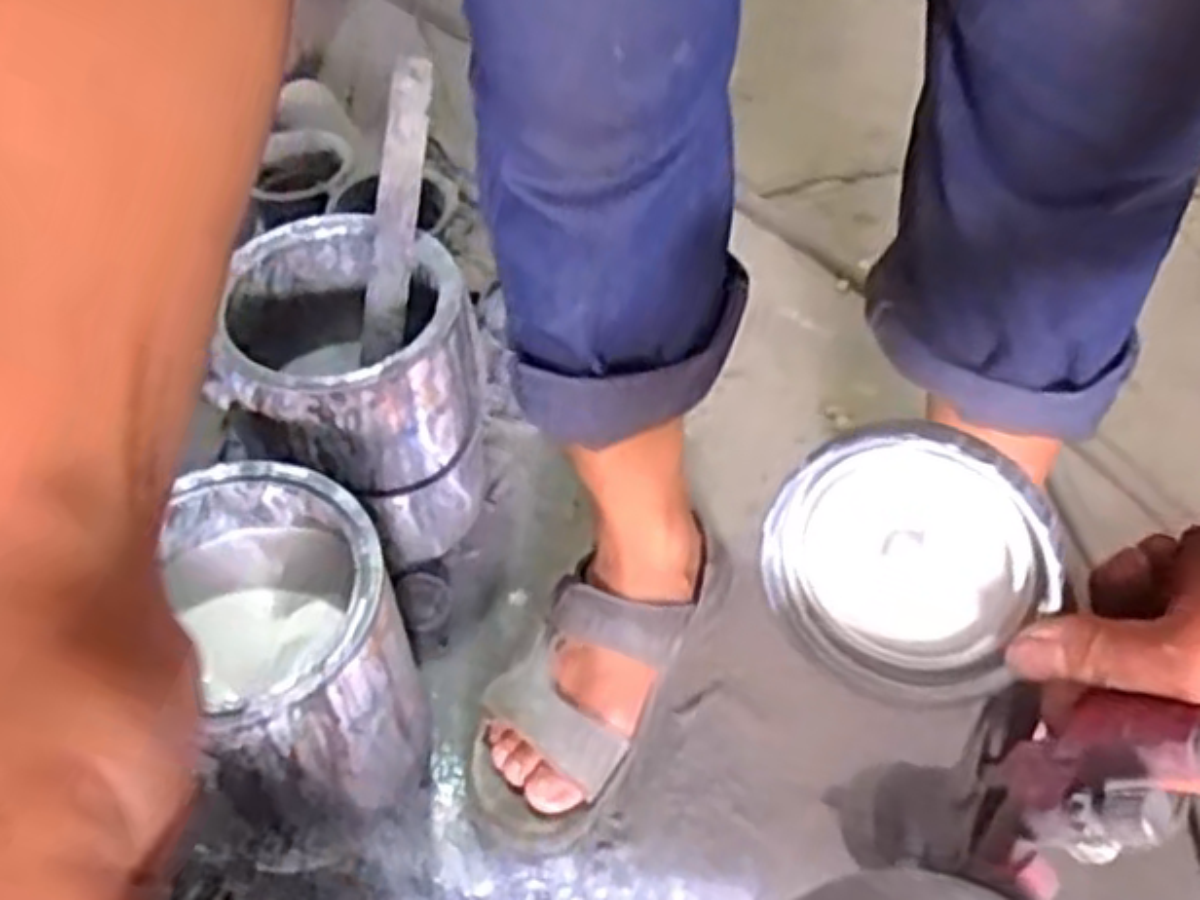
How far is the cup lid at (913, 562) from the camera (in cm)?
42.6
